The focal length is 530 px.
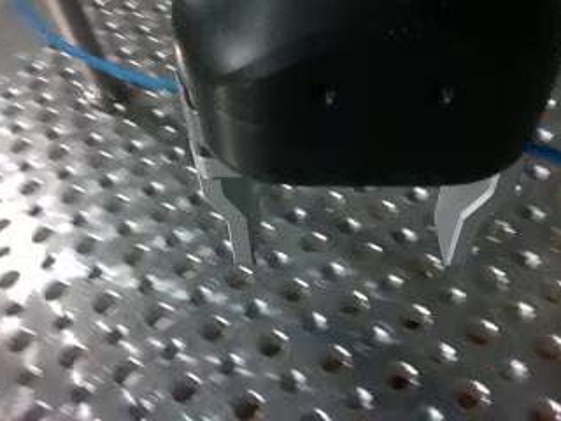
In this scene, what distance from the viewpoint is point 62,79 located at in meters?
0.271

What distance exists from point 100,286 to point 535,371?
0.144 m

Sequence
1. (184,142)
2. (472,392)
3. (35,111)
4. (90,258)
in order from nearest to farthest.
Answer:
(472,392), (90,258), (184,142), (35,111)

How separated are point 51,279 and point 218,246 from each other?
0.060m

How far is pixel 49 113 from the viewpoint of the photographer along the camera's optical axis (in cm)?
25.7

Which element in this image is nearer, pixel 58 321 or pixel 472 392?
pixel 472 392

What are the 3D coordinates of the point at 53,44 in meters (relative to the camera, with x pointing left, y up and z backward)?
(0.117, 0.086, -0.288)

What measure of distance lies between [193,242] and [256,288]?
0.032 meters

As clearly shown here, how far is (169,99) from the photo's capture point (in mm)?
250

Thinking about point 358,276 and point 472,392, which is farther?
point 358,276

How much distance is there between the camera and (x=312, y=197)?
202mm

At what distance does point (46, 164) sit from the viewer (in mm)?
234

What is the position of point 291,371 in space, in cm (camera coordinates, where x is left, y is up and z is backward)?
(-0.3, -4.9, -16.1)

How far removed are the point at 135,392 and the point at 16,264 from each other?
74 mm

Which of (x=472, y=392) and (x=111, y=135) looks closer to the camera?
(x=472, y=392)

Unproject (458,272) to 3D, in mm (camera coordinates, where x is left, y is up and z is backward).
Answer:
(-59, -21, -173)

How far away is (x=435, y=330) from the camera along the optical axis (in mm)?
162

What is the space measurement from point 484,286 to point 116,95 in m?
0.182

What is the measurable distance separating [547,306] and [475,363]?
0.031 meters

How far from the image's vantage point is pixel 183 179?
21.8cm

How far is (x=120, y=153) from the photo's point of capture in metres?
0.232

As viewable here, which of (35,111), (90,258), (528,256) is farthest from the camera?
(35,111)

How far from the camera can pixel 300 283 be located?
18.0cm
